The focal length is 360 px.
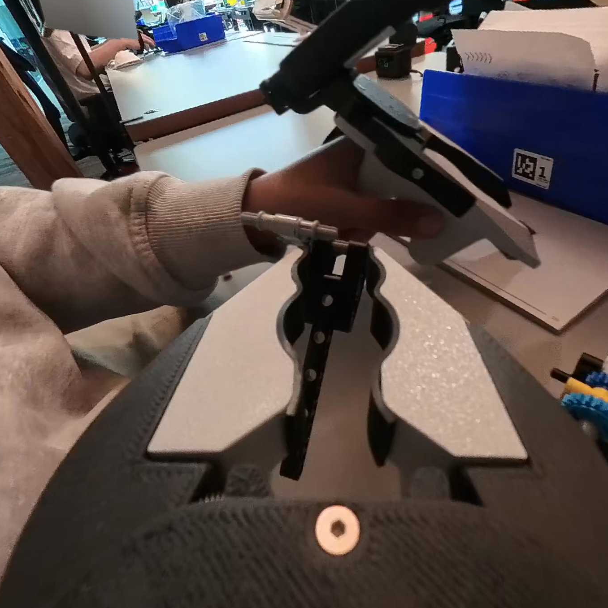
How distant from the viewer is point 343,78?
18.8 cm

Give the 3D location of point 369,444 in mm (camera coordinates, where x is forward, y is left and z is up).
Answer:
(197, -37, -74)

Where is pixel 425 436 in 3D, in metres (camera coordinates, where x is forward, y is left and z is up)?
(0.066, -0.023, -0.024)

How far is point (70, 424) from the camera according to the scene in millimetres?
234

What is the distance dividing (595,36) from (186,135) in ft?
2.21

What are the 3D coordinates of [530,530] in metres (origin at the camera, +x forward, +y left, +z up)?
(0.052, -0.034, -0.033)

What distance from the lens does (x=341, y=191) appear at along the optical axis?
221mm

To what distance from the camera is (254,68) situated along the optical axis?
98.2 centimetres

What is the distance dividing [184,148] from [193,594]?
70.7cm

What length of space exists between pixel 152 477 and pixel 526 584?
5.6 cm

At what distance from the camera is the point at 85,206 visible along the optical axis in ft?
0.82

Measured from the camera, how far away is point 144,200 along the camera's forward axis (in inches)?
9.46

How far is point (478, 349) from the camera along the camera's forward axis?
0.08 meters

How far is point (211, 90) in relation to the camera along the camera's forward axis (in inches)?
33.16

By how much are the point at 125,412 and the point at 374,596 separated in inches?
2.14

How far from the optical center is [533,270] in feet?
0.83
